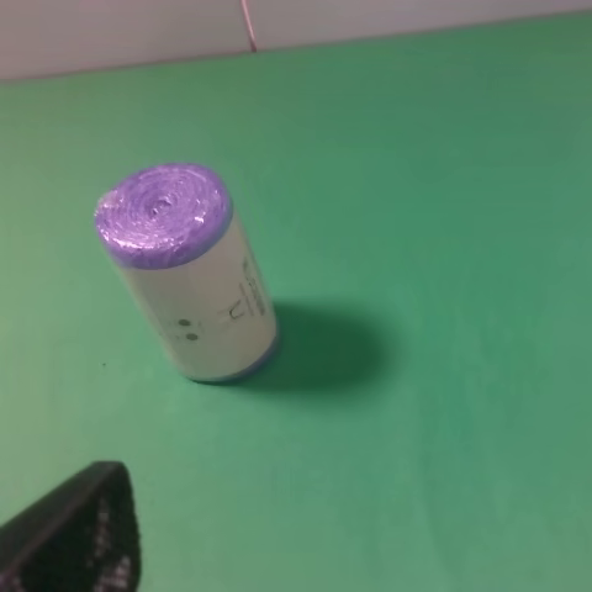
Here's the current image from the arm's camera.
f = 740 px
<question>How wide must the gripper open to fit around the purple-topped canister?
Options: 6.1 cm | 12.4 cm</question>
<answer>6.1 cm</answer>
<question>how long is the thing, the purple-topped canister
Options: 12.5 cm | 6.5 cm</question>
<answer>12.5 cm</answer>
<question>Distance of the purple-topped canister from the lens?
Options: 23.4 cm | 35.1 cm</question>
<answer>35.1 cm</answer>
